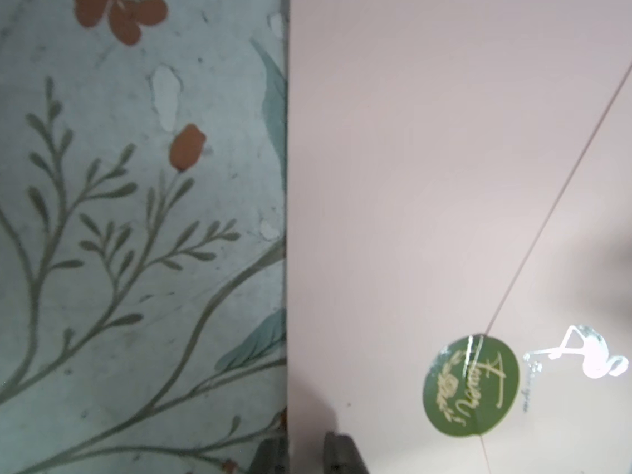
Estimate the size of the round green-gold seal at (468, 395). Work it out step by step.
Actual span: about 2.7 cm
Opposite edges: (456, 437), (486, 336)
Span in the image = sqrt((486 - 456)^2 + (437 - 336)^2) = 105 px
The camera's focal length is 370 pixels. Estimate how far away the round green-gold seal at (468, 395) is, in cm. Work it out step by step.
Distance = focal length * actual span / span in the image = 370 * 2.7 / 105 = 9.5 cm
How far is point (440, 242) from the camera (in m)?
0.090
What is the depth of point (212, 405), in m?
0.086
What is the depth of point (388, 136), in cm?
8.4
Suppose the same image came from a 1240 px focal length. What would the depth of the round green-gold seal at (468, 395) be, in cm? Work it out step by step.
Distance = focal length * actual span / span in the image = 1240 * 2.7 / 105 = 31.9 cm
